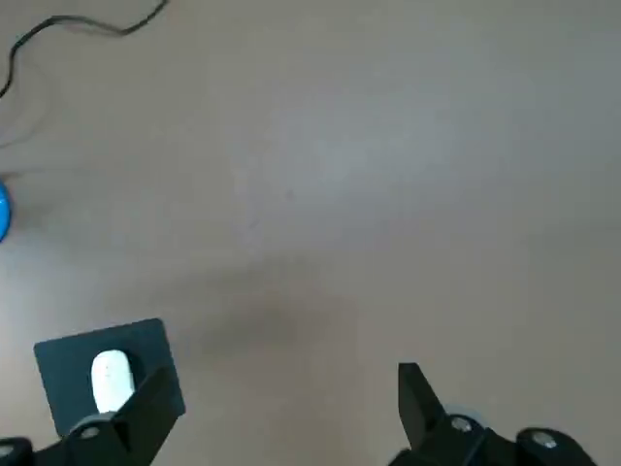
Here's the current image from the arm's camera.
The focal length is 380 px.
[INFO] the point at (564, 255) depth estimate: 599 mm
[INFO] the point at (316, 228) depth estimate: 599 mm
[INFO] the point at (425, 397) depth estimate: 113 mm
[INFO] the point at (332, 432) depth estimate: 628 mm
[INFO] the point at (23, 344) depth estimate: 618 mm
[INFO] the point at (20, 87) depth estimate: 579 mm
